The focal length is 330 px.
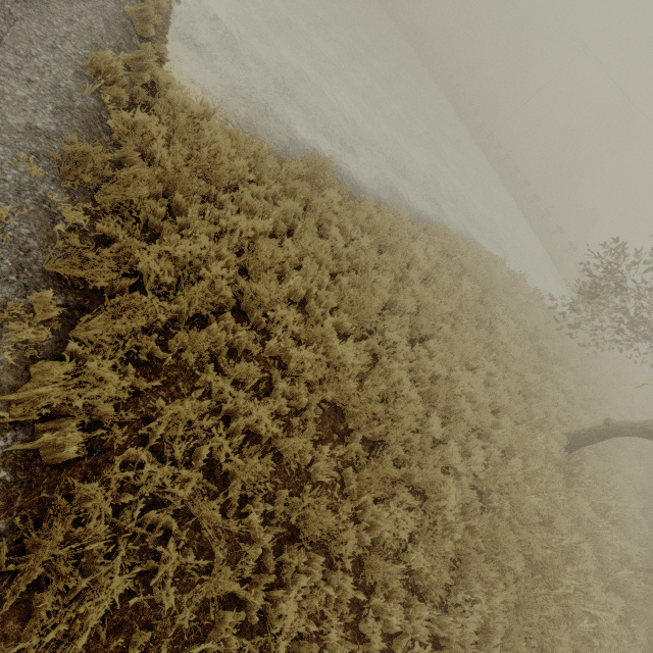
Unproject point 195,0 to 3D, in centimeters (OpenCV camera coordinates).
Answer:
(-408, -1013, 1015)

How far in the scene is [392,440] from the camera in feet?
15.6

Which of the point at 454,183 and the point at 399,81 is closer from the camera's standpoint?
the point at 454,183

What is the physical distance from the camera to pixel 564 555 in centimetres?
611

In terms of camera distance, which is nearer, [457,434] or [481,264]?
[457,434]

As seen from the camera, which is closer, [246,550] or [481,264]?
[246,550]

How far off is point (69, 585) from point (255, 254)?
4.19m

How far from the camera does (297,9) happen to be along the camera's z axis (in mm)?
18328

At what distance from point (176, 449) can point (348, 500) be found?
93.1 inches

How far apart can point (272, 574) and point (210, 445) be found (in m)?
1.39

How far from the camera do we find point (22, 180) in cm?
345

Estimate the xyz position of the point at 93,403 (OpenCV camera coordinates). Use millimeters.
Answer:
(-2198, 726, 3078)

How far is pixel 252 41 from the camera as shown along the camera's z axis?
1129 cm

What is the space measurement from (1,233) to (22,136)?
4.67ft

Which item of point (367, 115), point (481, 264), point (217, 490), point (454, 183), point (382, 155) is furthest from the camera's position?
point (454, 183)

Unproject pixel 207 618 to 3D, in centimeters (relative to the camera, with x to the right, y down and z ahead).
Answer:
(-99, 243, 271)

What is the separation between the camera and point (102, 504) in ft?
8.45

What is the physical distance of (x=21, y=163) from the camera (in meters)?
3.46

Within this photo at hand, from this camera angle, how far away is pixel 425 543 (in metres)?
4.50

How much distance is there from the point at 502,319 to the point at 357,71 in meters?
17.2

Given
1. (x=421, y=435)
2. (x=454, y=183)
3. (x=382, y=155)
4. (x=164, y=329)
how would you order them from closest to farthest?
(x=164, y=329) < (x=421, y=435) < (x=382, y=155) < (x=454, y=183)
